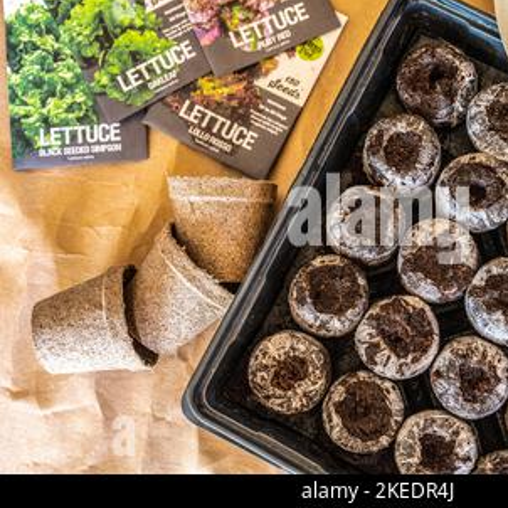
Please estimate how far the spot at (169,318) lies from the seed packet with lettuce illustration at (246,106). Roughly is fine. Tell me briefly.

approx 0.13 m

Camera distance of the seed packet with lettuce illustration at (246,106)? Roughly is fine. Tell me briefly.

Roughly 0.70 m.

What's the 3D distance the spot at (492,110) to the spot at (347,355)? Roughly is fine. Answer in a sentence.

It comes to 0.14 m.

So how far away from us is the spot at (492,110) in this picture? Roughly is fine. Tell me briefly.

Around 0.63 m.

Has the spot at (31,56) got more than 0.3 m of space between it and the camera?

yes

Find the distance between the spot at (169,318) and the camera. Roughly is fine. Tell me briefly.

Maybe 0.65 m.

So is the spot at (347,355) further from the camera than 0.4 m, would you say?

yes

